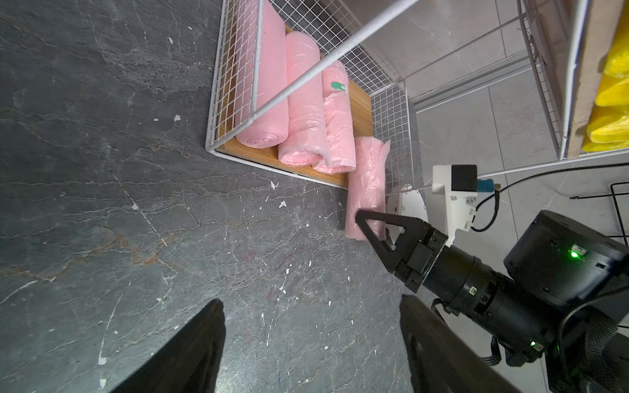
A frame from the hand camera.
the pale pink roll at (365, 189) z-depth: 30.0 cm
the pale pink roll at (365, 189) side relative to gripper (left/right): Right
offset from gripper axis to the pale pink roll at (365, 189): Right: 7.1 cm, down: 4.8 cm
